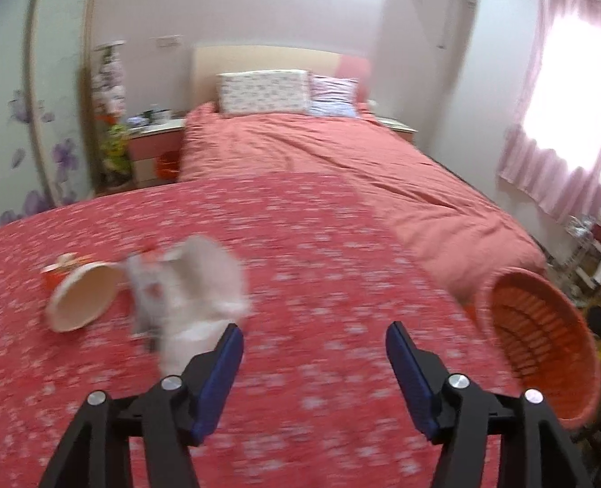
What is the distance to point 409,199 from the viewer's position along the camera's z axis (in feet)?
3.440

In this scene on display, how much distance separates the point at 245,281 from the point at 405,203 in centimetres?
88.5

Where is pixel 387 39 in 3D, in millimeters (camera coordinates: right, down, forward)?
(768, -1930, 1948)

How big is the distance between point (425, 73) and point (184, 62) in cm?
227.9

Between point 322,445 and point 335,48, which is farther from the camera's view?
point 335,48

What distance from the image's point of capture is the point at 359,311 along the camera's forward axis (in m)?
0.253

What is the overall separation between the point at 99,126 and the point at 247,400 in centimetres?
228.0

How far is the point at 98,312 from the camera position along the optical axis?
0.208 m

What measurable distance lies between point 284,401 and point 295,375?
0.079ft

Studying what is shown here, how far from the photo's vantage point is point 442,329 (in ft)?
0.795

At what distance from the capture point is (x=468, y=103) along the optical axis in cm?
224.1

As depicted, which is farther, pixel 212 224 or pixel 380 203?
pixel 380 203

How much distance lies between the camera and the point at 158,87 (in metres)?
1.659

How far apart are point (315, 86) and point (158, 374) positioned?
2221mm

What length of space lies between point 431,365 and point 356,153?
1451mm

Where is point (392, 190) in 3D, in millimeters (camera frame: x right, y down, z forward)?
(380, -229, 1093)

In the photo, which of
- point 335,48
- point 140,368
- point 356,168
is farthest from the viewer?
point 335,48

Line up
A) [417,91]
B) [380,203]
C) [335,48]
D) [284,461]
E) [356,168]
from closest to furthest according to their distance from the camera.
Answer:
[284,461]
[380,203]
[356,168]
[335,48]
[417,91]

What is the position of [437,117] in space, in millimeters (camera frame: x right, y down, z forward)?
(1540, -1491, 2646)

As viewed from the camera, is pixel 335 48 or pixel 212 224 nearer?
pixel 212 224

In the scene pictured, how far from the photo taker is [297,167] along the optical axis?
1142 mm

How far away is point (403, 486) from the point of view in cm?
12.6

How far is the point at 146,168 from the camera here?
1686 mm
